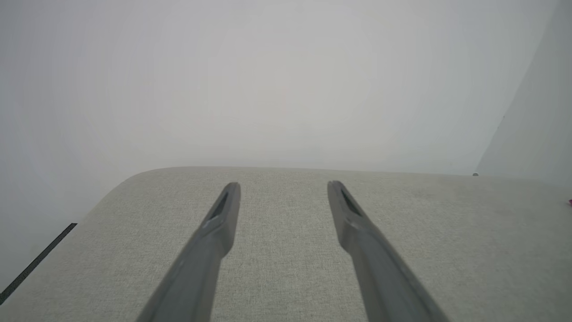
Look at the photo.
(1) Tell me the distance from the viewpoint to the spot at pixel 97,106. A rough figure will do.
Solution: 21 in.
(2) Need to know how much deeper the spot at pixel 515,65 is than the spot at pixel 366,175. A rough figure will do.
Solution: 4 in.
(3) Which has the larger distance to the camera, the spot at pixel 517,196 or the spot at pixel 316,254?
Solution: The spot at pixel 517,196.
